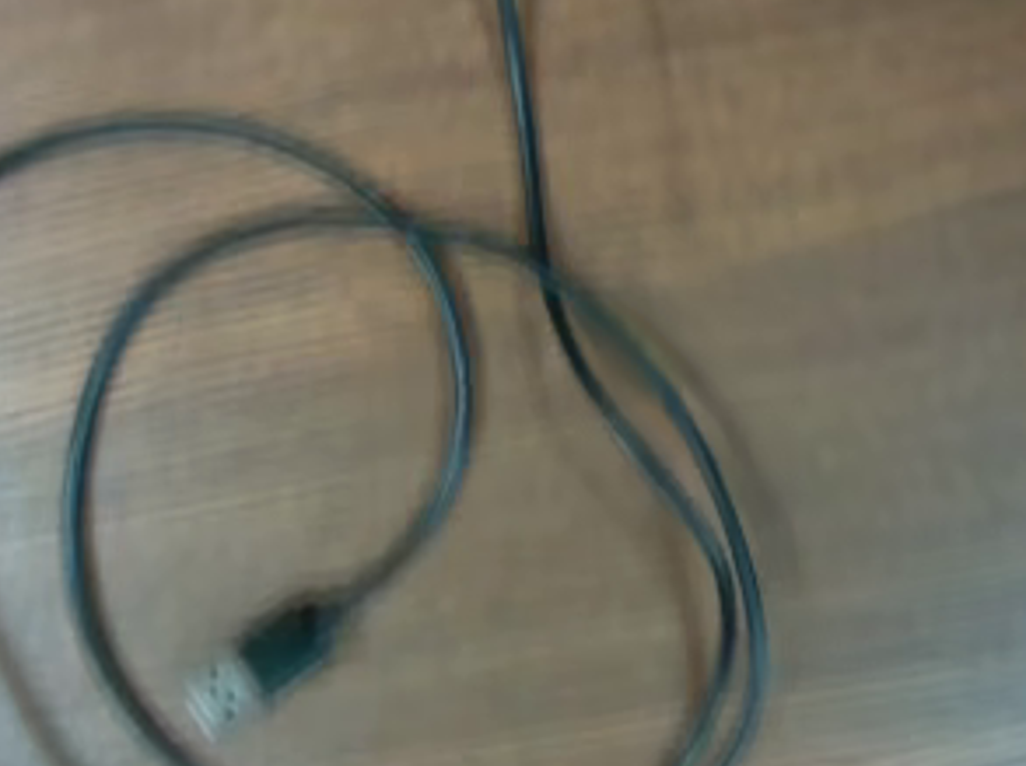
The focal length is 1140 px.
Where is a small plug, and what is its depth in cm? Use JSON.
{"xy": [281, 652], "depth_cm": 24.4}
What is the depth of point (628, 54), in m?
0.244
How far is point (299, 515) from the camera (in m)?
0.246
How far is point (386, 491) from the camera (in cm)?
24.7
